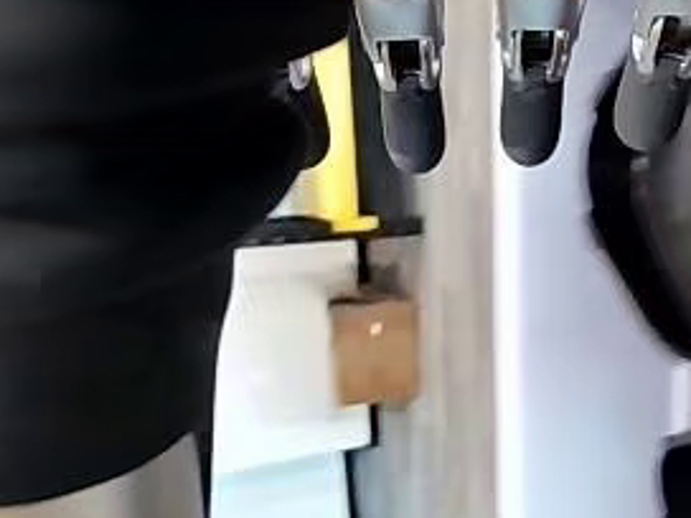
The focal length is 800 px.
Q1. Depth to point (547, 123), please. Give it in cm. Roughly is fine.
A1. The depth is 17 cm.

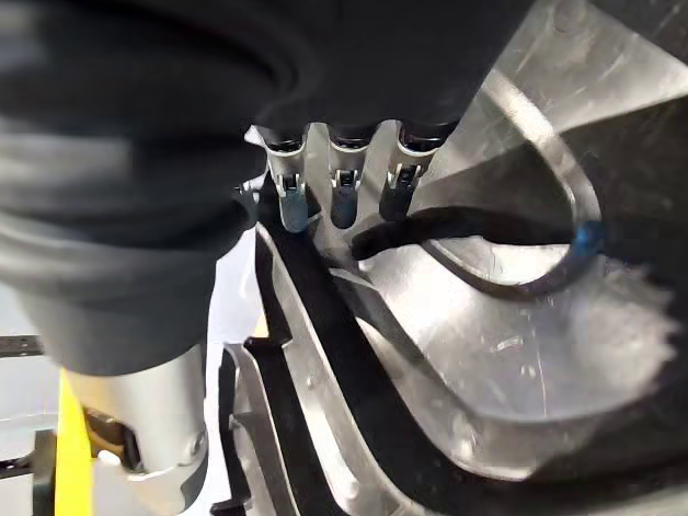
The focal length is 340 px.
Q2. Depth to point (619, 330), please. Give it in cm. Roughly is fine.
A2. The depth is 12 cm.

